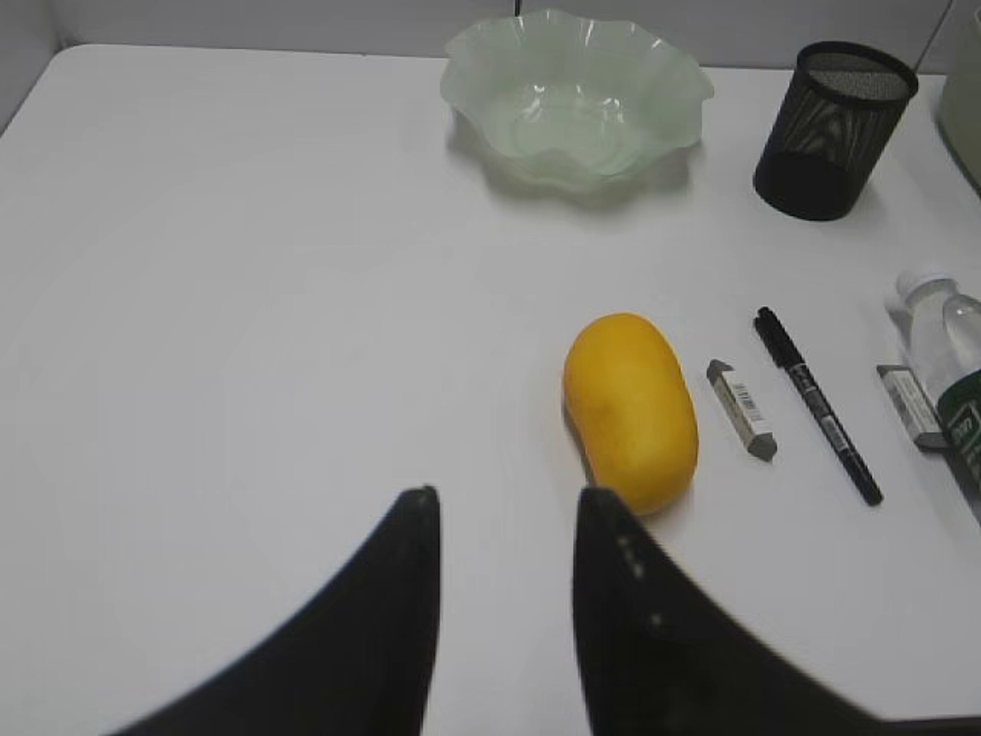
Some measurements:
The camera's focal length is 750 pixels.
To move the rectangular eraser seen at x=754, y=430 away from the middle of the image, do I slide it left or right? Right.
Which of the rectangular eraser or the bottle seen at x=944, y=330 could be slid left, as the camera sees it, without getting any closer to the other? The rectangular eraser.
Is the mango's pixel column index in the image lower than the bottle seen at x=944, y=330's? Yes.
